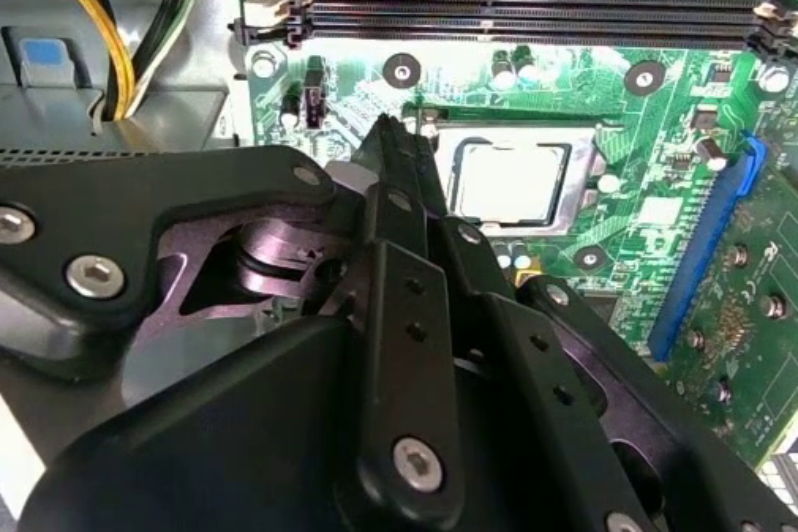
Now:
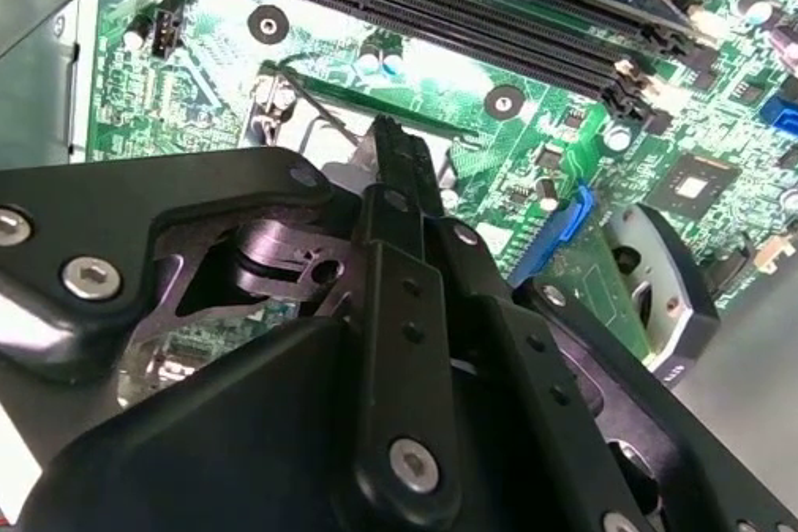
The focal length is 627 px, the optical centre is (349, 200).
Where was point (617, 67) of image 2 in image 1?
[756, 12]
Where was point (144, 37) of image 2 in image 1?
[297, 114]
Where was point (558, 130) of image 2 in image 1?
[707, 88]
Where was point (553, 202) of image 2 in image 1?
[722, 160]
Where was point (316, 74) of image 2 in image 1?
[455, 103]
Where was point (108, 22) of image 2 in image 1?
[261, 110]
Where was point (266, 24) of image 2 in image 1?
[399, 71]
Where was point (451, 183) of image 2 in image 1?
[603, 168]
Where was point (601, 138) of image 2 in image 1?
[755, 84]
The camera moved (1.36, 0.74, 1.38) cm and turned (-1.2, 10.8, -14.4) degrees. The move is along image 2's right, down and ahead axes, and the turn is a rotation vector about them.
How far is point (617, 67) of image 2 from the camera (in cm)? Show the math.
In image 1: (756, 12)
Lens distortion: small
Corrected for the turn = (756, 12) rotated by (1.2, -10.8, 14.4) degrees = (638, 101)
Shift in y = 101 - 67 = 34 px
Pixels from centre = 101 - 200 = -99 px
Depth = (focal length × move down - pixels from centre × move ahead) / shift = (627 × 0.74 - (-99) × 1.38) / 34 = (463.98 - (-136.62)) / 34 = 600.6 / 34 = 17.7 cm
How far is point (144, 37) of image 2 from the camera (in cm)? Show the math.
In image 1: (297, 114)
Lens distortion: small
Corrected for the turn = (297, 114) rotated by (1.2, -10.8, 14.4) degrees = (201, 72)
Shift in x = 201 - 144 = 57 px
Pixels from centre = 201 - 349 = -148 px
Depth = (focal length × move right - pixels from centre × move ahead) / shift = (627 × 1.36 - (-148) × 1.38) / 57 = (852.72 - (-204.24)) / 57 = 1056.96 / 57 = 18.5 cm
